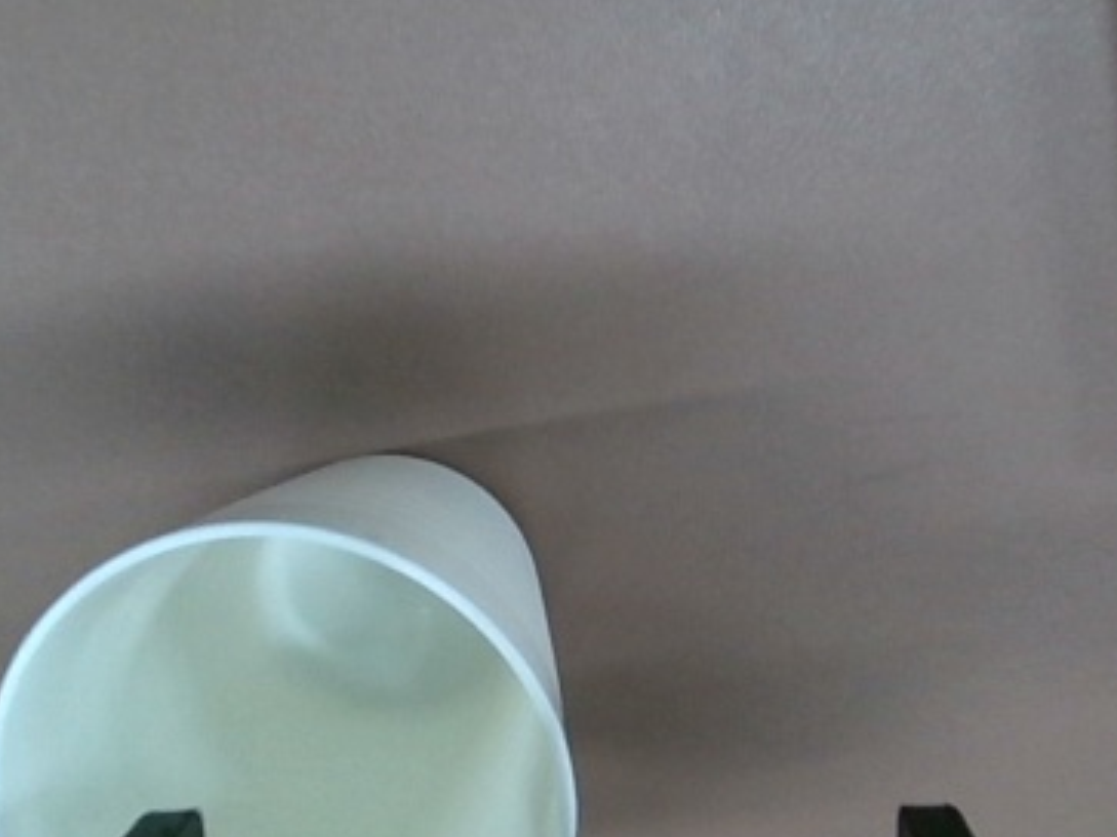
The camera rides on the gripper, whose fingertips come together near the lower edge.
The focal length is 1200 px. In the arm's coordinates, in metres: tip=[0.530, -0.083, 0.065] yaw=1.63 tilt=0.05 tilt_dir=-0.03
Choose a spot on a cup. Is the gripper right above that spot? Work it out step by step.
Cup: at (318, 666)
Going straight down, the gripper lands at: (550, 826)
Offset right in the image ~ -0.047 m
Offset up in the image ~ -0.001 m
Image right, in the arm's axes = (cos(yaw), sin(yaw)) = (cos(1.63), sin(1.63)) = (-0.059, 0.998)
Image up, in the arm's axes = (-sin(yaw), cos(yaw)) = (-0.998, -0.059)
Move = offset right * image right + offset up * image up = -0.047 * (-0.059, 0.998) + (-0.001) * (-0.998, -0.059) = (0.004, -0.047) m
New position = tip + move = (0.530, -0.083) + (0.004, -0.047) = (0.534, -0.130) m
Length of the move = sqrt(0.004**2 + (-0.047)**2) = 0.047 m
Lined up (within 0.02 m)? 0.047 >= 0.02, so no
